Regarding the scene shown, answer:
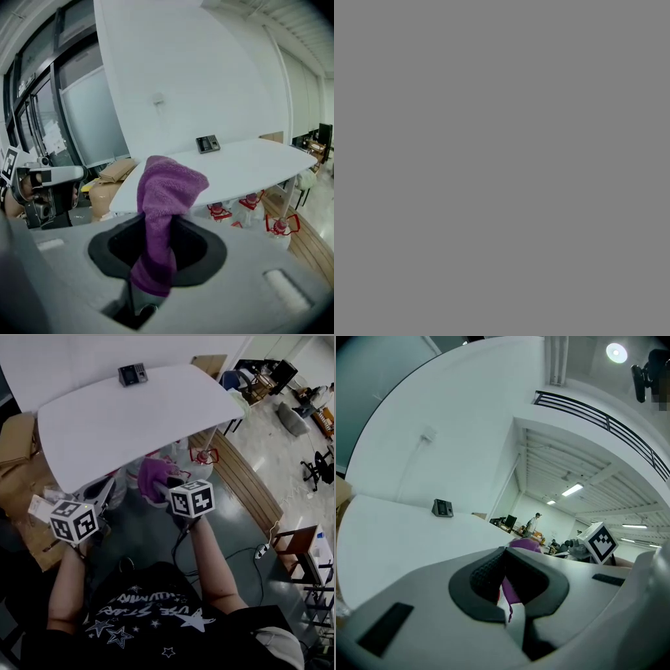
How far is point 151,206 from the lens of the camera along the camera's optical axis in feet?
0.307

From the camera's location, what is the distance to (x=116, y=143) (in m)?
1.165

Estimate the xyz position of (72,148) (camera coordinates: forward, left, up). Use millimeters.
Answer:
(1018, 1339, 256)

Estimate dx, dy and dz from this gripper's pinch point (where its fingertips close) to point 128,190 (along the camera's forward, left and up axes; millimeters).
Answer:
(388, 184, -78)

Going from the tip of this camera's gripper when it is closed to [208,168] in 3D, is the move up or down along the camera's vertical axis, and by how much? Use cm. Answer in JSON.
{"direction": "up", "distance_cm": 4.2}

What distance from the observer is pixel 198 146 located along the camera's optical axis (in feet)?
2.421

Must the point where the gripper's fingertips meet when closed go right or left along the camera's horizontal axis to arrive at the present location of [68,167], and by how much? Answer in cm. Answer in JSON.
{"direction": "left", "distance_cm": 15.2}

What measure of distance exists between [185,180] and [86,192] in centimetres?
129.0

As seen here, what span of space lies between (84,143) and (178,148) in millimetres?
1341

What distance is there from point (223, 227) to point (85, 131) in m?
1.643

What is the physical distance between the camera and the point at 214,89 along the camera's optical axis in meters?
0.736

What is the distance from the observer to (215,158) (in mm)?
616

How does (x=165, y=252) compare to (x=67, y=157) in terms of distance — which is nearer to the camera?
(x=165, y=252)

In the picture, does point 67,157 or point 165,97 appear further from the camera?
point 67,157

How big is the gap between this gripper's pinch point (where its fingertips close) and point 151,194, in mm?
25

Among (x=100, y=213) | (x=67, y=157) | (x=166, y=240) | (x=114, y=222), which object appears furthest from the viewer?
(x=67, y=157)

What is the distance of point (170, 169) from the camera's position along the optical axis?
0.103m

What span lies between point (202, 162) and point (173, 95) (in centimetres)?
62.2

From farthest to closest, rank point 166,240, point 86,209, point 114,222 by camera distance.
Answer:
point 86,209, point 166,240, point 114,222

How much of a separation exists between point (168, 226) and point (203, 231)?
0.037 m

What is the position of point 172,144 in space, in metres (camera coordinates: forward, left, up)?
(0.909, -0.054, 0.210)

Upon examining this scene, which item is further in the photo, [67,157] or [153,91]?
[67,157]

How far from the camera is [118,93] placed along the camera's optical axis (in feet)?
2.174

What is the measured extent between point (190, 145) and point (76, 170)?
90.9cm

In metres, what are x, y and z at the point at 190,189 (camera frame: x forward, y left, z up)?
(0.098, -0.024, -0.023)

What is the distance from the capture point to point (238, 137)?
3.082 ft

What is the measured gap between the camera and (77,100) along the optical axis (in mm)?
873
